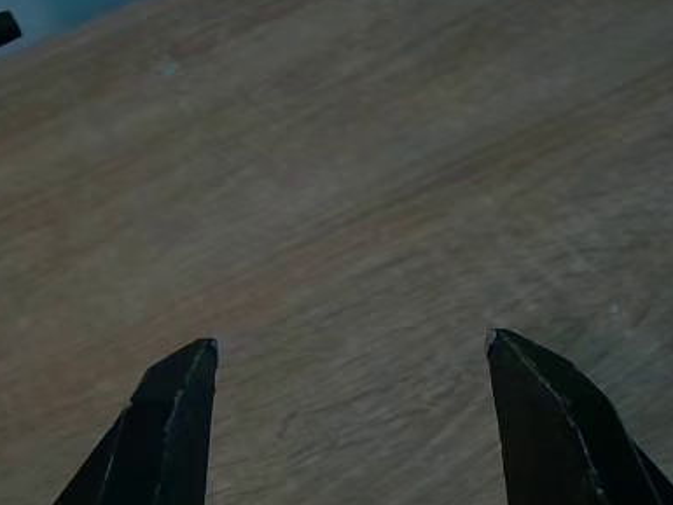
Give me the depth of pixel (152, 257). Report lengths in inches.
10.7 in, roughly.
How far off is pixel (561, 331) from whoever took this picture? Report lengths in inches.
Close to 9.1 in.
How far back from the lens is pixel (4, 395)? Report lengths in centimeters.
23.9 cm from the camera.
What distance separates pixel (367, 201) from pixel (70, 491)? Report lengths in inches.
8.4 in
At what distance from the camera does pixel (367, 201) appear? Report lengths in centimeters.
Around 27.8 cm.
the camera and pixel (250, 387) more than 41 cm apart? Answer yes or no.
No
